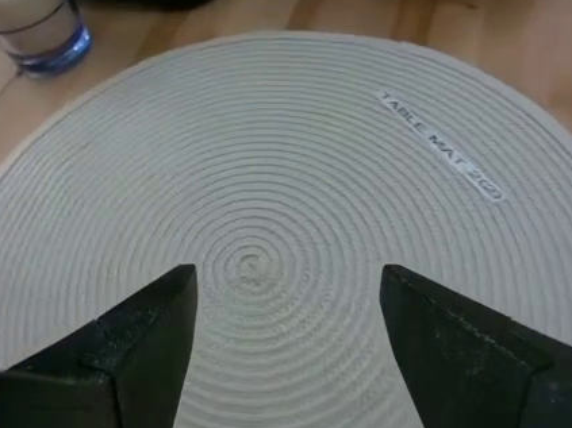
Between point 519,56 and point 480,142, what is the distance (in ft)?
0.254

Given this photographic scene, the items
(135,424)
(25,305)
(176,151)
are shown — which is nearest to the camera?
(135,424)

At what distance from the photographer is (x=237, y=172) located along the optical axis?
10.08 inches

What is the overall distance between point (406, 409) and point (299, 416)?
45 millimetres

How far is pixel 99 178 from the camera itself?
261 millimetres

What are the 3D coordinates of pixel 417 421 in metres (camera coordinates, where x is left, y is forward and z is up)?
(-0.053, 0.186, -0.086)

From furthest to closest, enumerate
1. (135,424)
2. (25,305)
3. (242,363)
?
1. (25,305)
2. (242,363)
3. (135,424)

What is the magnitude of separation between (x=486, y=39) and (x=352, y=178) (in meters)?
0.142

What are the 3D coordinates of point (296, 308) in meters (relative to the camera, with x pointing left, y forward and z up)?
(-0.005, 0.213, -0.045)

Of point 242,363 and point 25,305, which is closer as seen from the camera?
point 242,363

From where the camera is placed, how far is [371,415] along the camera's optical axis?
188mm

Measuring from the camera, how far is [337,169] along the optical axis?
0.252m

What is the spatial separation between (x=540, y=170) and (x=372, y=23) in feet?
0.498

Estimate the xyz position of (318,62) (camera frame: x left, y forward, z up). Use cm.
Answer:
(-2.1, 29.8, 10.3)

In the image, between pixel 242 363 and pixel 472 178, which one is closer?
pixel 242 363

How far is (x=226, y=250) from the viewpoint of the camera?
0.231 m

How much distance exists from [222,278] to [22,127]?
0.626ft

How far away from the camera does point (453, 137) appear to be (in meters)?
0.257

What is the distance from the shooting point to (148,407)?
71mm

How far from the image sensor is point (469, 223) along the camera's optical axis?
229 mm

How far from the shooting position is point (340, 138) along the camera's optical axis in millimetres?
263

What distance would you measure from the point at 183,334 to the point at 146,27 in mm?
312
